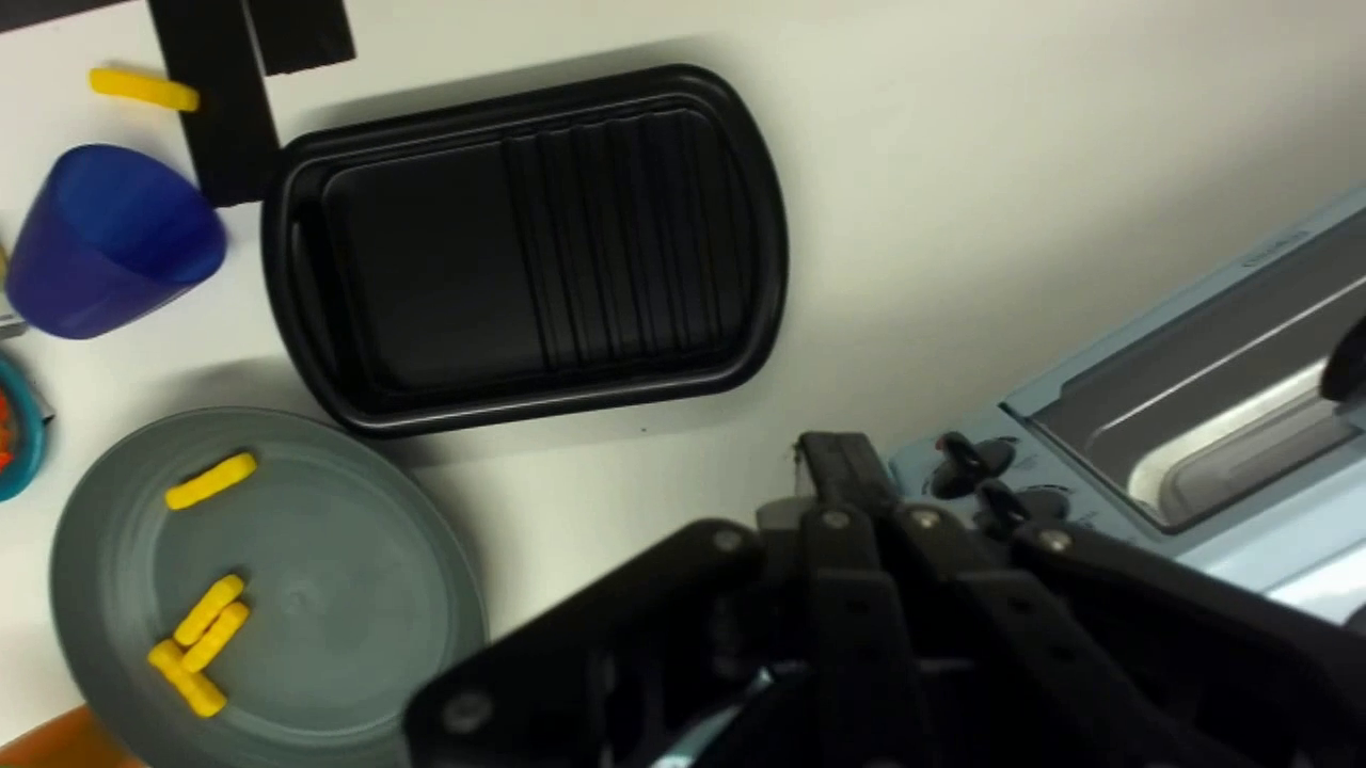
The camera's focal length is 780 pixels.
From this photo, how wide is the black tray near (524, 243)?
16.0 cm

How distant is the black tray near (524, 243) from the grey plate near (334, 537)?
21.3 cm

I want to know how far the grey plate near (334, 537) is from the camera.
46.6 cm

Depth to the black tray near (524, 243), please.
41.5 cm

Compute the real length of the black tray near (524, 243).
26.5 cm

